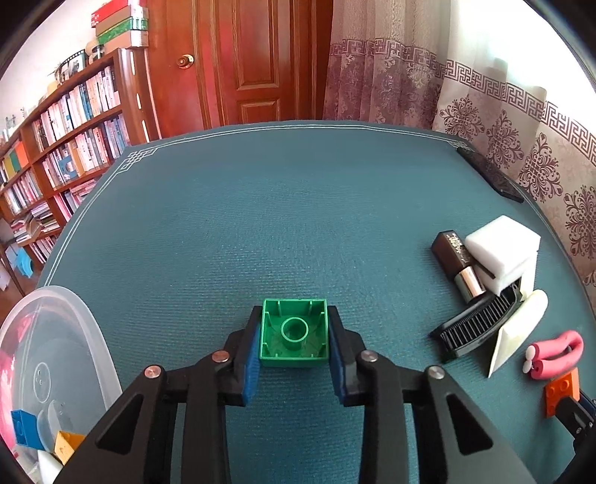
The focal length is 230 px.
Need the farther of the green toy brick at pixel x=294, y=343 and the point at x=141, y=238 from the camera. Probably the point at x=141, y=238.
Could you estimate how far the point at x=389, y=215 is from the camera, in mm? Approximately 192 mm.
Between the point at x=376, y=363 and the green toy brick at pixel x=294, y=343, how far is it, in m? Just about 0.039 m.
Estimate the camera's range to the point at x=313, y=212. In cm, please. Maybe 19.3 cm.
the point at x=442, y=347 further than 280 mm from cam nope
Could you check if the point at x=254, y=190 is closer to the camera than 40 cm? yep
